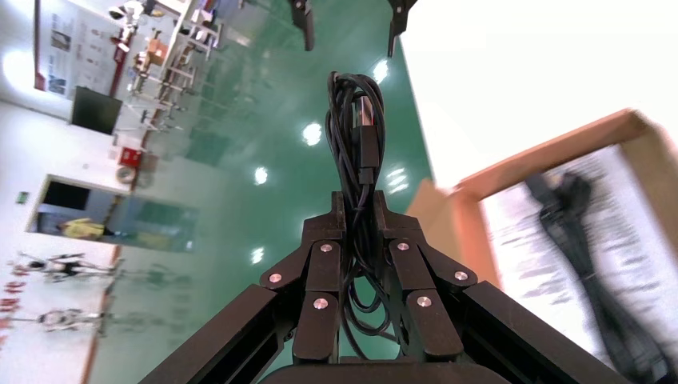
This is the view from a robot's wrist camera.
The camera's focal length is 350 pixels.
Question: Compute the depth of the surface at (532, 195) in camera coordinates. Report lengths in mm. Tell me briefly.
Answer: The range from the camera to the surface at (532, 195) is 360 mm.

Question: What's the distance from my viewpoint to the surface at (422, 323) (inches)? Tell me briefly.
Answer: From where the picture was taken, the surface at (422, 323) is about 3.4 in away.

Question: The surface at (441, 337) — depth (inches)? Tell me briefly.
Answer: From the lens, the surface at (441, 337) is about 3.2 in away.

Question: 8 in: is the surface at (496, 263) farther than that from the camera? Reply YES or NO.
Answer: YES.

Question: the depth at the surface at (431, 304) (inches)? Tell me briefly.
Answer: The range from the camera to the surface at (431, 304) is 3.6 in.

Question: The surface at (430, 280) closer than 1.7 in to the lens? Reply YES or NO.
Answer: NO.

